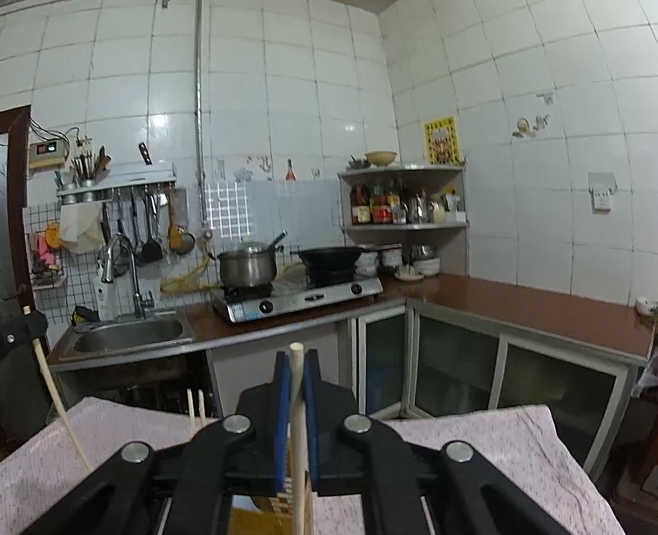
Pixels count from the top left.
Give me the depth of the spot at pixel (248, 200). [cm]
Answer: About 167.8 cm.
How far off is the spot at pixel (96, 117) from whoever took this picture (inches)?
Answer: Its depth is about 47.5 in.
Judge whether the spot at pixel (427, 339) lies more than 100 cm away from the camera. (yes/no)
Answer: yes
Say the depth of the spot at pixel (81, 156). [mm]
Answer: I'd say 1127 mm.
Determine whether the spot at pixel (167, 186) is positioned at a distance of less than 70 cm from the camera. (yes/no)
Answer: no
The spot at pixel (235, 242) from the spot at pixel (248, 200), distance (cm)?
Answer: Roughly 23.4 cm in a straight line.
